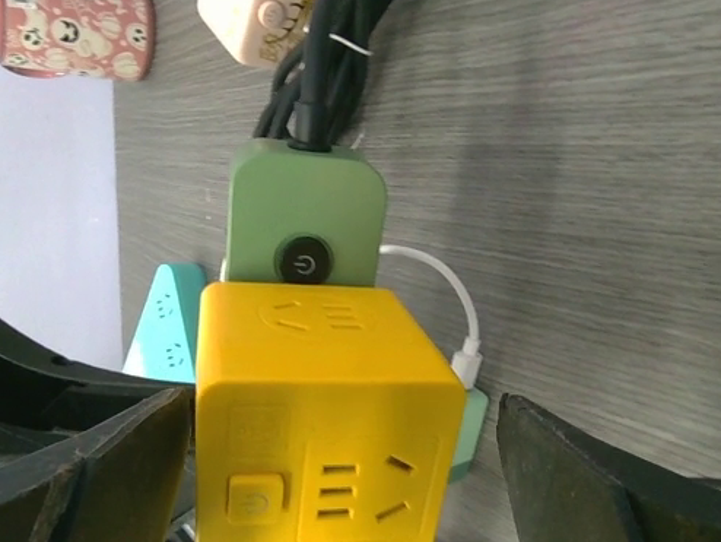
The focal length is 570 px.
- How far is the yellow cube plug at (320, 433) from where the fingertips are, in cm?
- About 3.1 centimeters
